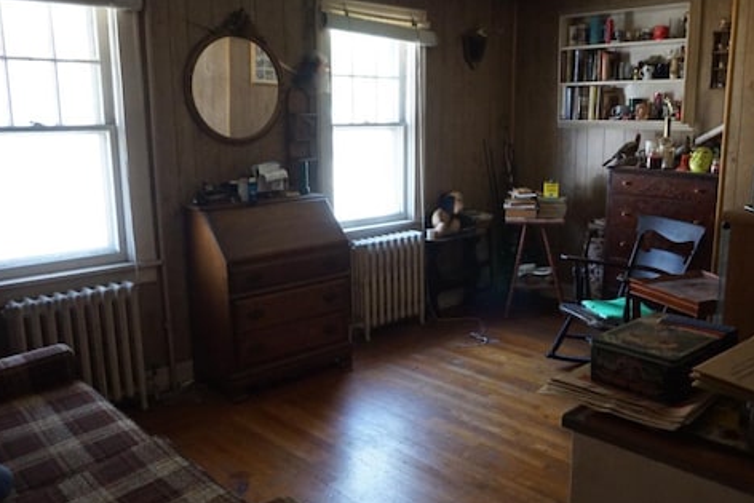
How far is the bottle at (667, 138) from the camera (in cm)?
448.0
